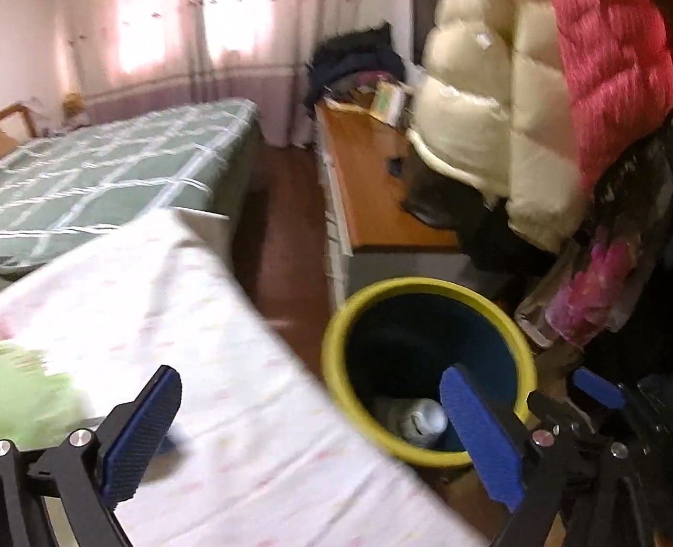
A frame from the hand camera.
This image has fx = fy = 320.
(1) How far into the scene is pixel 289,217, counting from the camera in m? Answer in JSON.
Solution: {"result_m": 1.95}
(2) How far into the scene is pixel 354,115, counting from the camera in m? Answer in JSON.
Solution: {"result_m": 1.59}
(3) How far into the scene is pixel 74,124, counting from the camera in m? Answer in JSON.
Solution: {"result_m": 2.18}
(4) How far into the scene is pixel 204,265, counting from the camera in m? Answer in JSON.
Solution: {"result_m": 0.32}
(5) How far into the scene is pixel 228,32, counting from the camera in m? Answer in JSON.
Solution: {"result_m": 2.10}
